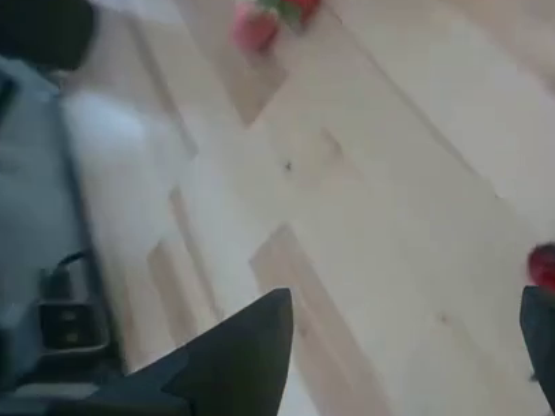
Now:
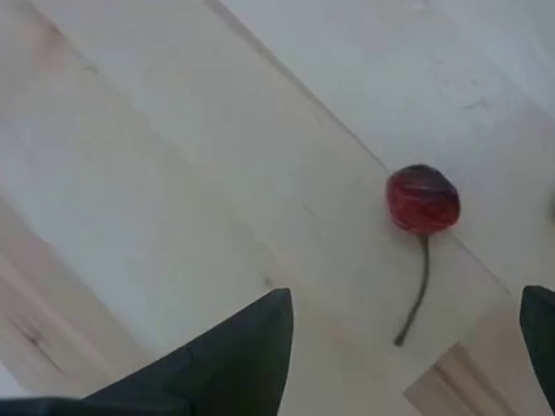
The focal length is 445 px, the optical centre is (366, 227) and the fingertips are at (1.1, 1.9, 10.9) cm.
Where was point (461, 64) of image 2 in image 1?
out of view
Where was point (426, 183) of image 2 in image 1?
[553, 258]
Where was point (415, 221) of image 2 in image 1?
[547, 286]
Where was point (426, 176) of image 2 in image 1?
[553, 253]
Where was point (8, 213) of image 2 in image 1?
[299, 253]
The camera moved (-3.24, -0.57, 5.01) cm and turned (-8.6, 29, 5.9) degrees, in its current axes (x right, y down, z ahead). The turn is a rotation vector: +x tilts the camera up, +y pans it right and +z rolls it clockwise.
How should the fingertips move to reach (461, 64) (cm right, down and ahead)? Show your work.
In image 1: out of view, so can't triangulate
Depth ≈ 13.0 cm
Right of the camera = (x - centre x) · depth / focal length = (461 - 366) · 13.0 / 445 = 2.8 cm
Down from the camera = (y - centre y) · depth / focal length = (64 - 227) · 13.0 / 445 = -4.8 cm
Offset = (right, down, depth) - fingertips = (2.8, -4.8, 13.0) - (1.1, 1.9, 10.9) = (1.7, -6.7, 2.1) cm
Would closing now pinch that exact spot? no
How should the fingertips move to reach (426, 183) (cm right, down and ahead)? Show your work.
In image 1: (553, 258)
Lens distortion: small
Without the rotation = (553, 258) rotated by (8.6, -29, -5.9) degrees = (316, 183)
Disparity in x = 316 - 426 = -110 px
Pixels from centre = 316 - 366 = -50 px
Depth = (focal length · move right - pixels from centre · move ahead) / disparity = (445 · (-3.24) - (-50) · 5.01) / (-110) = (-1441.8 - (-250.5)) / (-110) = -1191.3 / (-110) = 10.8 cm
Right of the camera = (x - centre x) · depth / focal length = (426 - 366) · 10.8 / 445 = 1.5 cm
Down from the camera = (y - centre y) · depth / focal length = (183 - 227) · 10.8 / 445 = -1.1 cm
Offset = (right, down, depth) - fingertips = (1.5, -1.1, 10.8) - (1.1, 1.9, 10.9) = (0.4, -3.0, -0.1) cm
Would closing now pinch that exact spot? no
